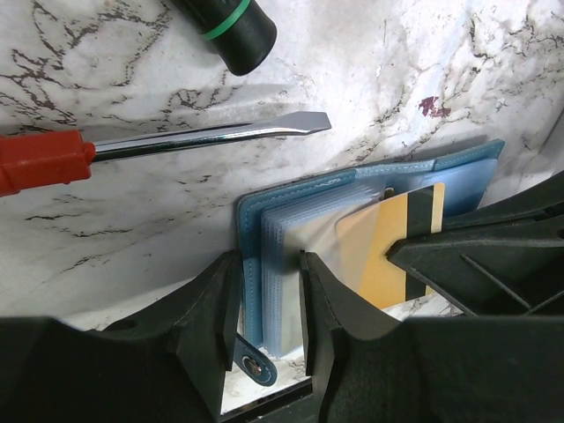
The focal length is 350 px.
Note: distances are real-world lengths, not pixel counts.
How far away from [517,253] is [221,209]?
0.148 metres

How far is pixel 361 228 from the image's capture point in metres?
0.157

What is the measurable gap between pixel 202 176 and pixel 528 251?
0.535 feet

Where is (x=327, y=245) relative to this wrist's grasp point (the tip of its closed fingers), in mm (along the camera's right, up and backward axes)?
(25, 6, -3)

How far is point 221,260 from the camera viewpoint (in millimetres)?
129

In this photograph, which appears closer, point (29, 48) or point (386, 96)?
point (29, 48)

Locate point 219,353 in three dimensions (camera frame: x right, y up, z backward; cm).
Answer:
(-2.1, -4.4, -11.0)

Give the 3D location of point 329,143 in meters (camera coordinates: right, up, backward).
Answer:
(0.018, 0.030, -0.144)

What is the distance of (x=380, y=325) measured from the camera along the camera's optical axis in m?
0.071

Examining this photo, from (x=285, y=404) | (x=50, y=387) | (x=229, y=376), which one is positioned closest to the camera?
(x=50, y=387)

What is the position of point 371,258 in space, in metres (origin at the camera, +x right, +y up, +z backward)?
(0.044, -0.022, -0.174)

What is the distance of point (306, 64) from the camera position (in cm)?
11.9

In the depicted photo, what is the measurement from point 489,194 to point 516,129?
4.9 cm

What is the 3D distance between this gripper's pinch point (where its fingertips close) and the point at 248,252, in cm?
1.0

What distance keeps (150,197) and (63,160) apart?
38mm

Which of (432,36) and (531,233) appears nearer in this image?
(432,36)

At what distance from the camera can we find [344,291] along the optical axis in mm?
97

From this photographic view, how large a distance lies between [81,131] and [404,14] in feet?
0.388

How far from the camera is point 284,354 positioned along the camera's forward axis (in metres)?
0.186

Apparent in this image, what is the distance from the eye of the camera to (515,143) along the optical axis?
0.225 meters

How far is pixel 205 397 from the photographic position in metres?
0.091

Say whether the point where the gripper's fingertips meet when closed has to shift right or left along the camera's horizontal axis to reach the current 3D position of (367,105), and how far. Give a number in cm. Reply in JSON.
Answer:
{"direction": "right", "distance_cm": 4.1}

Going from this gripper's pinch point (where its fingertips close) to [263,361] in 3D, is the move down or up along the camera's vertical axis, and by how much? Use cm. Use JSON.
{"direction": "down", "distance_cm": 3.9}

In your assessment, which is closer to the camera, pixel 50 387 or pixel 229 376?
pixel 50 387

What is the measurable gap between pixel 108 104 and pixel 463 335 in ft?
0.331

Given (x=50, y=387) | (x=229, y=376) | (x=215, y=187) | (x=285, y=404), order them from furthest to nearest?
(x=285, y=404) → (x=229, y=376) → (x=215, y=187) → (x=50, y=387)

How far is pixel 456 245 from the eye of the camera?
169 millimetres
